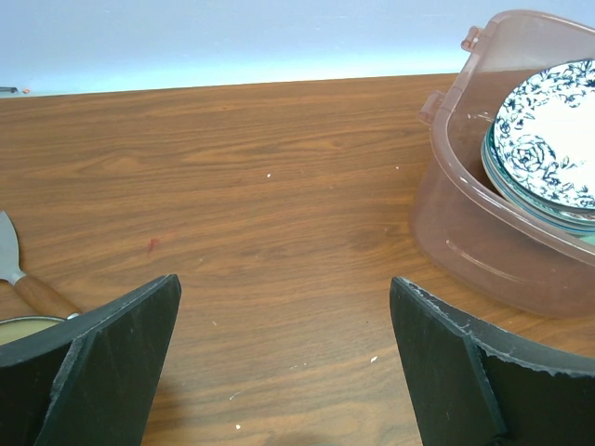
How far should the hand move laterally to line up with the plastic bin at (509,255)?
right by 21 cm
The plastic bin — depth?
36 cm
